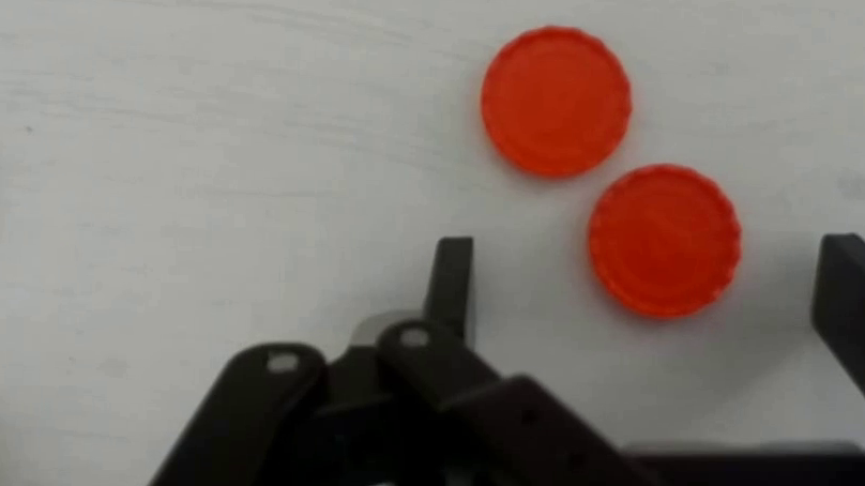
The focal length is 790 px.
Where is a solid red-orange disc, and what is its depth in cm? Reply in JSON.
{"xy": [662, 223], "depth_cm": 16.2}
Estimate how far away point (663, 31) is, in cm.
16.9
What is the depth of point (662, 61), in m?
0.169
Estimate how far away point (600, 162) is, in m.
0.162
